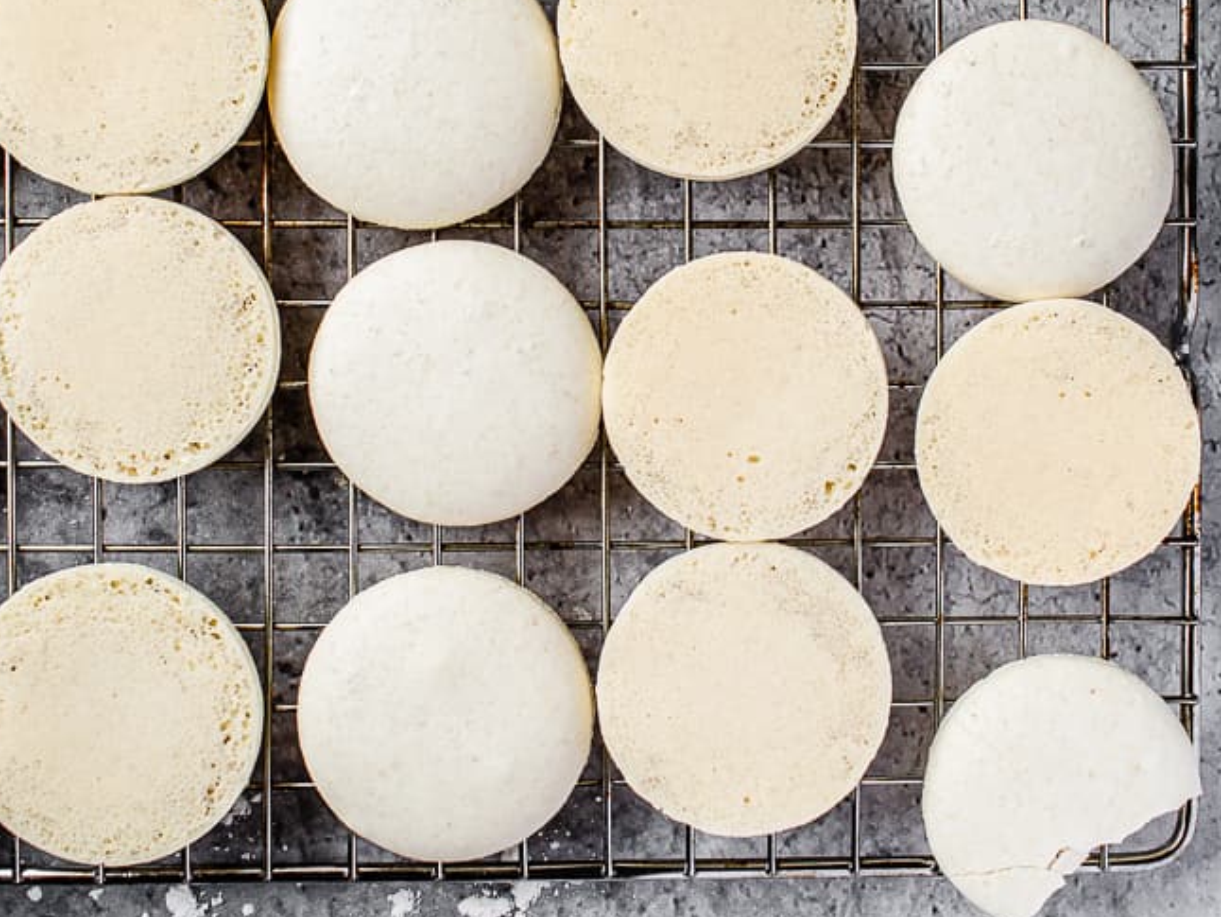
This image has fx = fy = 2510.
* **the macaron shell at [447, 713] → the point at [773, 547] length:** 5.1 cm.
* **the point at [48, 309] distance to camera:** 34.4 cm.
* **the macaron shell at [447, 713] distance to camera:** 34.4 cm.
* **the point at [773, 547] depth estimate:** 35.0 cm.
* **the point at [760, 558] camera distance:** 34.9 cm.
